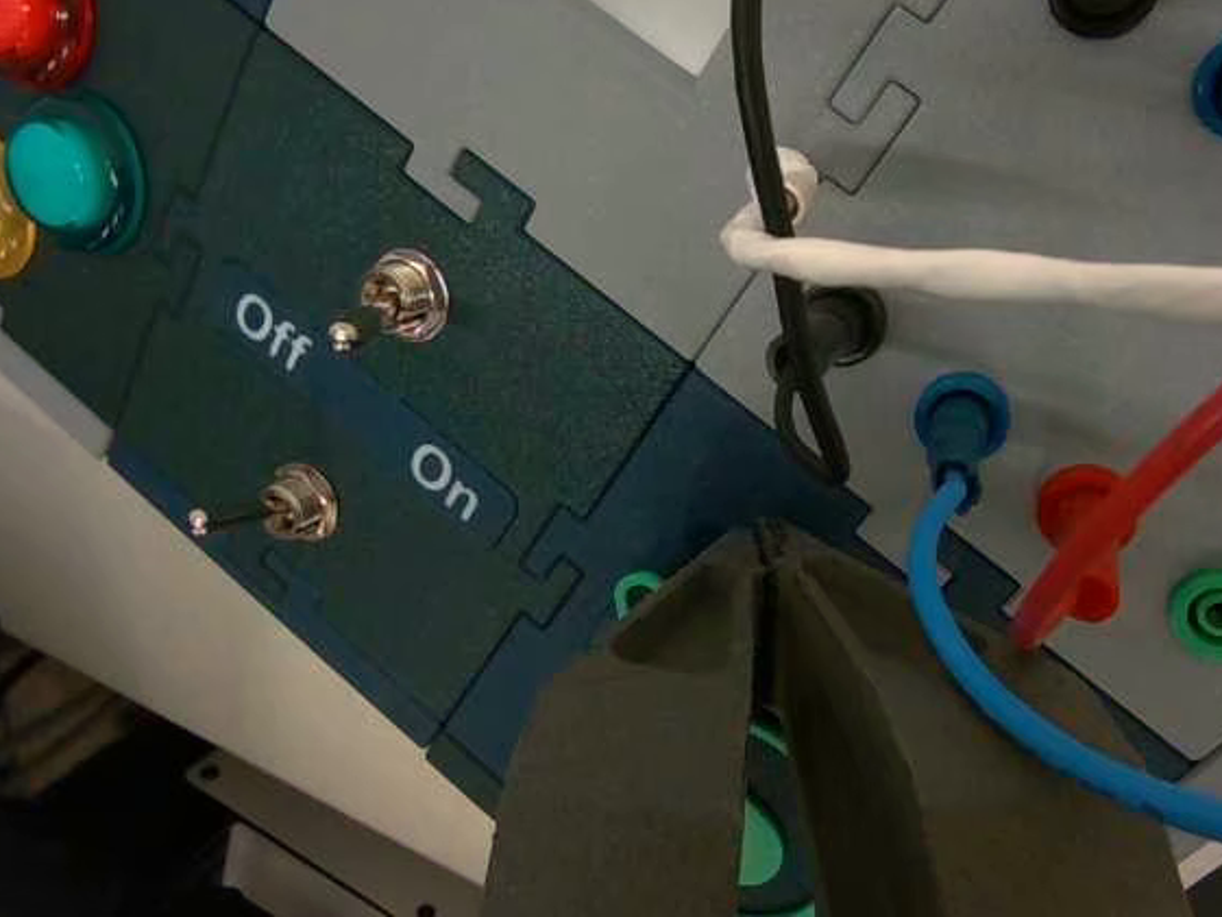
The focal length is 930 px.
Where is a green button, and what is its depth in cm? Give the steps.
Location: (59, 166)
Edge pixels: (63, 118), (63, 234)
Size in pixels = 234 − 118 = 116 px
Actual size ≈ 2.2 cm
Depth = focal length × actual size ÷ size in pixels = 930 × 2.2 ÷ 116 = 17.6 cm
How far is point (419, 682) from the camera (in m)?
0.19
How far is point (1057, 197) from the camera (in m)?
0.13
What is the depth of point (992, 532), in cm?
14.3
